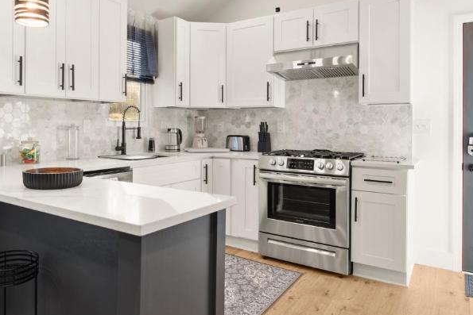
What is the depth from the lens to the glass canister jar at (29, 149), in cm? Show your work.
Edge pixels: (29, 138), (29, 164)
True span across the line of sight ≈ 20.0 cm
Span in pixels = 164 − 138 = 26 px
Focal length ≈ 390 px
Depth = focal length × true span / span in pixels = 390 × 20.0 / 26 = 300.0 cm
